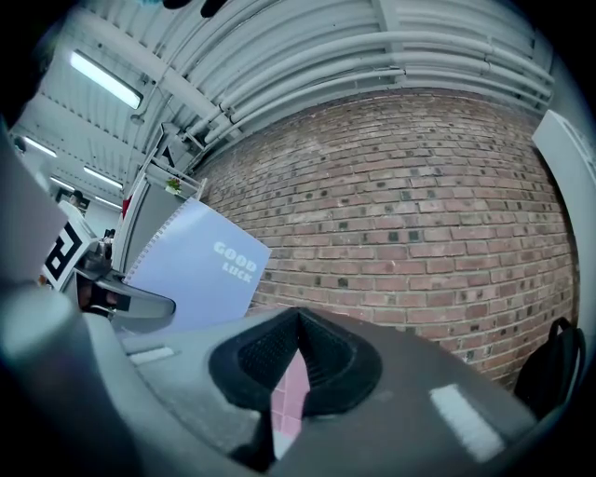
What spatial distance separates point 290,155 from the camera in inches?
34.32

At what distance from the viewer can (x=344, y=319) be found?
0.295 ft

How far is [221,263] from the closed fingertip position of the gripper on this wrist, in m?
0.146

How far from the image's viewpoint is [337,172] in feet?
2.193

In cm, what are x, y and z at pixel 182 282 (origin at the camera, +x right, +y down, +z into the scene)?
(-16.3, 6.3, 16.5)

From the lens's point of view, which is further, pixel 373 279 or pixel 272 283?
pixel 272 283

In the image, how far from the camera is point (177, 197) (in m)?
0.638

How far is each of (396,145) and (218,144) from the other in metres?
2.092

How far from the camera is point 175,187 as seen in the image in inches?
26.79

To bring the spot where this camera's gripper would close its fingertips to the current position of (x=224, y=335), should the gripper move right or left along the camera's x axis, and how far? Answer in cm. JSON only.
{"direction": "left", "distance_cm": 2.8}

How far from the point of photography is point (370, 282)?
48.0 centimetres

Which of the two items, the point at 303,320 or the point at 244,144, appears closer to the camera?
the point at 303,320

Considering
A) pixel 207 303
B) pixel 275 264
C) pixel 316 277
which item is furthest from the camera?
pixel 275 264

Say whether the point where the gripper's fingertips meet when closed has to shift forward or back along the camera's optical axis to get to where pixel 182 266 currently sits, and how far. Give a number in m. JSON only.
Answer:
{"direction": "forward", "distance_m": 0.063}

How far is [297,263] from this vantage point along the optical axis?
25.05 inches

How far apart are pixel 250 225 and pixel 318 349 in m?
0.834

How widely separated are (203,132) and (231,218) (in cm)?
133.5

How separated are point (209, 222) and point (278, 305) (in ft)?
1.767

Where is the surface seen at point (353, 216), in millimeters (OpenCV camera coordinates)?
(243, -95, 576)

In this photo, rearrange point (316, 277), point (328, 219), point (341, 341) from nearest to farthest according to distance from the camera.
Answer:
point (341, 341) < point (316, 277) < point (328, 219)

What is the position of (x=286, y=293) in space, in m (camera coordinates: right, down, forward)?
(-0.048, 0.254, 0.621)

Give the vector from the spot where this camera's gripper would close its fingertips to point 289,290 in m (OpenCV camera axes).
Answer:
(-0.028, 0.182, 0.513)

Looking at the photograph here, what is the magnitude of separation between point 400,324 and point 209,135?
84.71 inches

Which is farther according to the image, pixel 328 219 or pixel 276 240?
pixel 276 240

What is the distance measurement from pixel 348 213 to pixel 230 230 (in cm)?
50.8

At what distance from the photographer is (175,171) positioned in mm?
1038

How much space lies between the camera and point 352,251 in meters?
0.542
